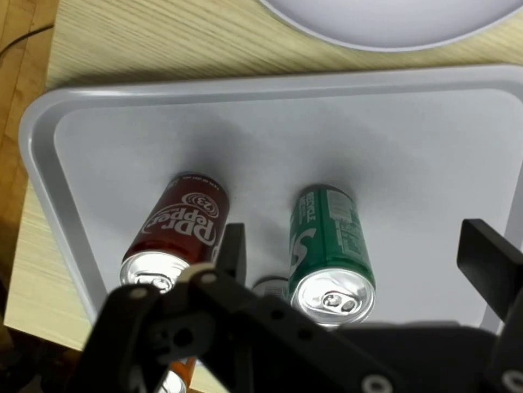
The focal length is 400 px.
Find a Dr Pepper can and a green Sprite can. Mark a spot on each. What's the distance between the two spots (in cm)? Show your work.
Dr Pepper can: pixel (184, 221), depth ≈ 27.1 cm
Green Sprite can: pixel (331, 234), depth ≈ 26.3 cm
Offset in the image plane ≈ 9.9 cm
Depth offset = 27.1 - 26.3 = 0.8 cm
Straight-line distance = √(offset in the image plane² + depth offset²) = √(9.9² + 0.8²) = 9.9 cm
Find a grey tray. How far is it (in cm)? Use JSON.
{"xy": [416, 89], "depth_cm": 28.2}
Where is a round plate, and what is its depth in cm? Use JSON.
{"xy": [399, 24], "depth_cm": 26.4}
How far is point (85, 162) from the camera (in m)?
0.336
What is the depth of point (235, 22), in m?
0.275
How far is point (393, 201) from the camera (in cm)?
33.3
